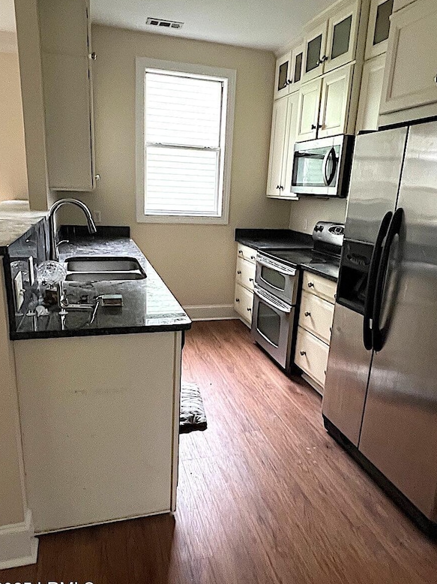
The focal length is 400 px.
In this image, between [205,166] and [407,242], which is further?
[205,166]

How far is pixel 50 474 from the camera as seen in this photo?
1.55 metres

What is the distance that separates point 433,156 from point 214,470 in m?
1.77

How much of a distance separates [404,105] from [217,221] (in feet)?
8.16

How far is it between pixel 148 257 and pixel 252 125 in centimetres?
170

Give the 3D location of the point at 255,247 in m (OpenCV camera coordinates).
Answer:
(0.34, -0.40, 3.67)

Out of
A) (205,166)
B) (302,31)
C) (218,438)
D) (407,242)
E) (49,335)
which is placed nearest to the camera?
(49,335)

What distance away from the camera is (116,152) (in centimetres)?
378

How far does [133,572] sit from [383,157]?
80.5 inches

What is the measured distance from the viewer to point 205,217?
13.7 ft

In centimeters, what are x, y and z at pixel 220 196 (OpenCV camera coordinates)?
(2, -99, 418)

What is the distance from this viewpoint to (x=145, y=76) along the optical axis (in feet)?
12.1

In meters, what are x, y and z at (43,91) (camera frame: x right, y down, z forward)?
(-1.12, -1.28, 2.61)

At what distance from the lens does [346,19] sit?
8.99ft

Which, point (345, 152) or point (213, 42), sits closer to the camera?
point (345, 152)

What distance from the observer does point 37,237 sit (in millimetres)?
1981

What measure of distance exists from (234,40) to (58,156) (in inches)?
81.3

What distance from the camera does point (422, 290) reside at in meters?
1.67

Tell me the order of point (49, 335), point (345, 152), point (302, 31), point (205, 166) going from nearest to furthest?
point (49, 335), point (345, 152), point (302, 31), point (205, 166)

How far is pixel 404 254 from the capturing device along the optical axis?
69.5 inches

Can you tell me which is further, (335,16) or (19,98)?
(19,98)

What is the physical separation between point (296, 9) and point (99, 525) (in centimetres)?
349

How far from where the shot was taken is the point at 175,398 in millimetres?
1613
